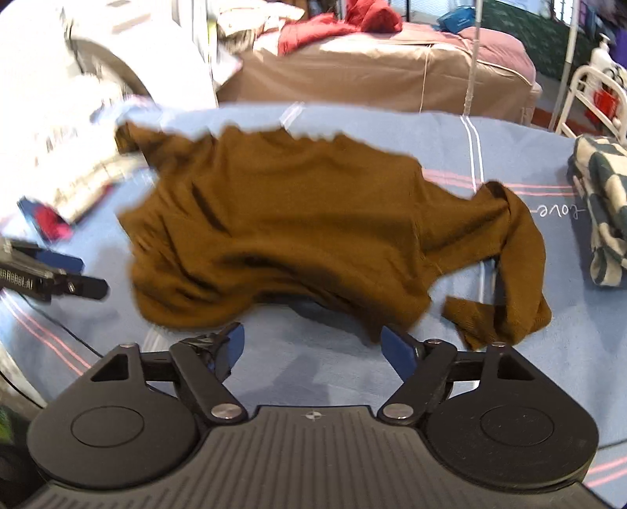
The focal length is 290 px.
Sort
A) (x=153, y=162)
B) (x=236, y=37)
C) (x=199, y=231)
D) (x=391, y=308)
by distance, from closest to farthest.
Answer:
(x=391, y=308) → (x=199, y=231) → (x=153, y=162) → (x=236, y=37)

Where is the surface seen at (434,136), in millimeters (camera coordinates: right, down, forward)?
(190, -199, 424)

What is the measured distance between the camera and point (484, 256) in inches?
10.62

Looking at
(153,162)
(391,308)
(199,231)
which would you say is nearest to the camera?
(391,308)

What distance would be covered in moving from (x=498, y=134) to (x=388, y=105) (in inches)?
30.18

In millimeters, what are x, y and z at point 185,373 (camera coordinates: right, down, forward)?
(-36, 32, 71)

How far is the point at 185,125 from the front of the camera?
0.53 m

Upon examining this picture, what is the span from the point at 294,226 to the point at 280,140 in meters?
0.18

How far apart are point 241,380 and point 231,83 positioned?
1356 millimetres

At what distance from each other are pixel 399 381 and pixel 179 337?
0.21 meters

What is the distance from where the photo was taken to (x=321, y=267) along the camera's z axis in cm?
23.7

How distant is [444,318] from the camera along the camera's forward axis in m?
0.25

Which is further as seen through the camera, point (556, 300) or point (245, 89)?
point (245, 89)

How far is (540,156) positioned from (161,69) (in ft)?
3.79

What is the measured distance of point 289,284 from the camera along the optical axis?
0.819 ft

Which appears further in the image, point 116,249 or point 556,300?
point 116,249

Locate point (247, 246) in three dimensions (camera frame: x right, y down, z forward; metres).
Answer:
(-0.063, -0.011, 0.258)

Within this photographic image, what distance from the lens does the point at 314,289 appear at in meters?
0.25

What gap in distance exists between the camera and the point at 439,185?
35.6 cm

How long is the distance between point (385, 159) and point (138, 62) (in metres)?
0.94

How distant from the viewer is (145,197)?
0.41m

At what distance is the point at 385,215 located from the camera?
30.5cm

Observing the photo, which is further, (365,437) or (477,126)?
(477,126)
